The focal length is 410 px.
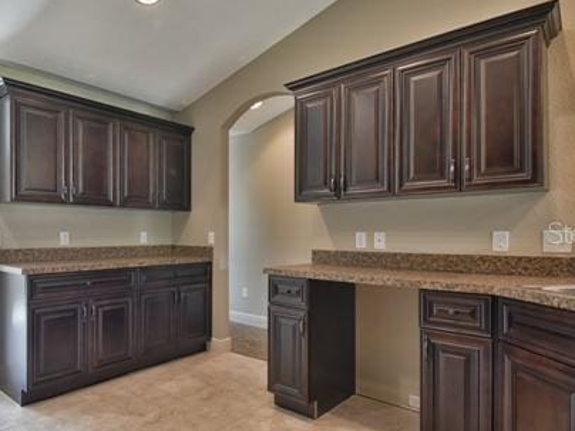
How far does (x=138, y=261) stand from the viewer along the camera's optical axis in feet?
11.8

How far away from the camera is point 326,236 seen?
348 centimetres

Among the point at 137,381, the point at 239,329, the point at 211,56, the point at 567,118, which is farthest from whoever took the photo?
the point at 239,329

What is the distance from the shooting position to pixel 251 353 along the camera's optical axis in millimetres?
4239

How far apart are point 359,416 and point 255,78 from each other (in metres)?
3.08

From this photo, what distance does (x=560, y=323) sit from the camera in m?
1.86

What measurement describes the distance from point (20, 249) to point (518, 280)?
3.62m

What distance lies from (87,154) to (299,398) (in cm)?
269

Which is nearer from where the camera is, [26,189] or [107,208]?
[26,189]

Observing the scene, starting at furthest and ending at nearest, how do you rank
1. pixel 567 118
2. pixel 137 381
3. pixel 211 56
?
pixel 211 56, pixel 137 381, pixel 567 118

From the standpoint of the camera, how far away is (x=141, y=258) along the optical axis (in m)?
4.09

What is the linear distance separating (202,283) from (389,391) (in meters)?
2.02

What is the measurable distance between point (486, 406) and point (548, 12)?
6.77 feet

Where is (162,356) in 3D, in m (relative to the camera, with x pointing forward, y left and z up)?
(3.71, 1.19, -1.35)

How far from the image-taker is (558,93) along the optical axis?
2.65 metres

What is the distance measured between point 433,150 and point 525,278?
2.98ft

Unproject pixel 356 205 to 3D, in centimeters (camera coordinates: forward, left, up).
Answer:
(333, -51, 7)

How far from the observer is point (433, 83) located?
2.74 metres

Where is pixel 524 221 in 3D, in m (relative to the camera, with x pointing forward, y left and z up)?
(2.72, -1.40, -0.04)

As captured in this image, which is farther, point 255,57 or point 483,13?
point 255,57

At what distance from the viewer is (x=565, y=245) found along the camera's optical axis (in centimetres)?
260

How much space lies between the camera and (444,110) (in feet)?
8.86

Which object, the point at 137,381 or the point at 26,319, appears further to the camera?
the point at 137,381
